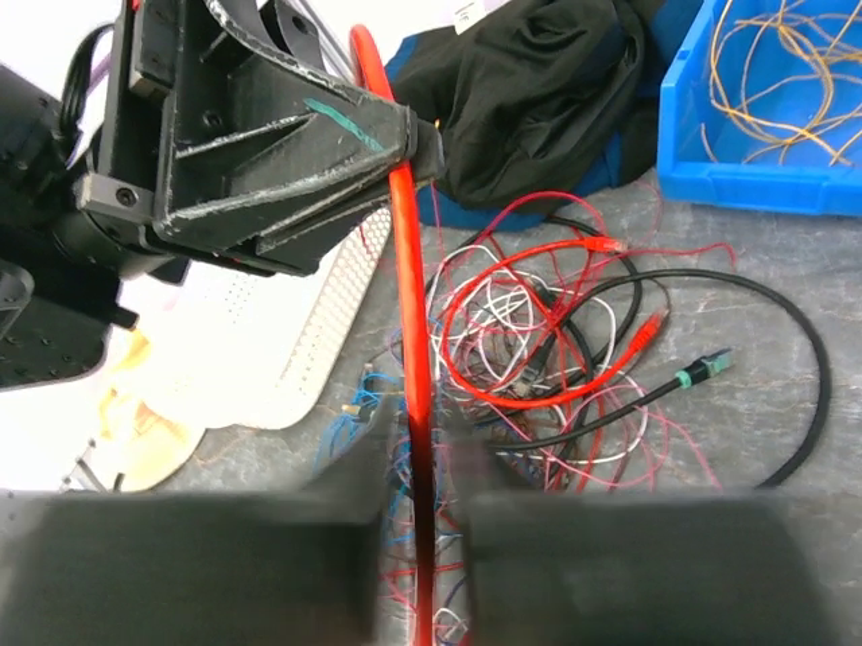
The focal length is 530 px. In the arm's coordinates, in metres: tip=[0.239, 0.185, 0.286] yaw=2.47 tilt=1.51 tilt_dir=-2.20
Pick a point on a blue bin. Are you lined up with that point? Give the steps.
Blue bin: pixel (800, 182)
Going straight down, the gripper lands at: (634, 570)
Error right in the picture ≈ 0.173 m
Error up in the picture ≈ 0.216 m
Picture right, in the arm's axes = (cos(yaw), sin(yaw)) = (cos(2.47), sin(2.47)) = (-0.783, 0.622)
Picture up, in the arm's axes = (-sin(yaw), cos(yaw)) = (-0.622, -0.783)
Move = error right · picture right + error up · picture up = 0.173 · (-0.783, 0.622) + 0.216 · (-0.622, -0.783) = (-0.270, -0.062) m
Target = tip + move = (0.239, 0.185) + (-0.270, -0.062) = (-0.031, 0.123) m
Length of the move = √((-0.270)² + (-0.062)²) = 0.277 m
Lined up (within 0.02 m)? 0.277 ≥ 0.02, so no
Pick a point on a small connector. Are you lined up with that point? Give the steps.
Small connector: pixel (707, 366)
Going straight down, the gripper lands at: (634, 570)
Error right in the picture ≈ 0.080 m
Error up in the picture ≈ 0.119 m
Picture right, in the arm's axes = (cos(yaw), sin(yaw)) = (cos(2.47), sin(2.47)) = (-0.783, 0.622)
Picture up, in the arm's axes = (-sin(yaw), cos(yaw)) = (-0.622, -0.783)
Move = error right · picture right + error up · picture up = 0.080 · (-0.783, 0.622) + 0.119 · (-0.622, -0.783) = (-0.137, -0.043) m
Target = tip + move = (0.239, 0.185) + (-0.137, -0.043) = (0.102, 0.142) m
Length of the move = √((-0.137)² + (-0.043)²) = 0.144 m
Lined up (within 0.02 m)? 0.144 ≥ 0.02, so no
